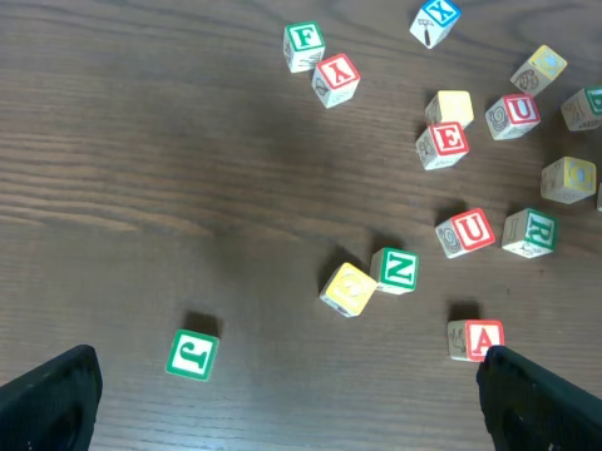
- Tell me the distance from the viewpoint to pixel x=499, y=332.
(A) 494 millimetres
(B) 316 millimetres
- B
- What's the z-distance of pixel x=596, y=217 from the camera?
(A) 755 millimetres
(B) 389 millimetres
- B
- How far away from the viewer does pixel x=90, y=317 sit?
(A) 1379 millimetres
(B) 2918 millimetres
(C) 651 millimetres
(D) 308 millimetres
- D
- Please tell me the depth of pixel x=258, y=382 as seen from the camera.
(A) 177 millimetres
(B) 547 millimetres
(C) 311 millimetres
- C
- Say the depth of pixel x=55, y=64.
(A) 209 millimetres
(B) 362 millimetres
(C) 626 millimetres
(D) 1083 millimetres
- B
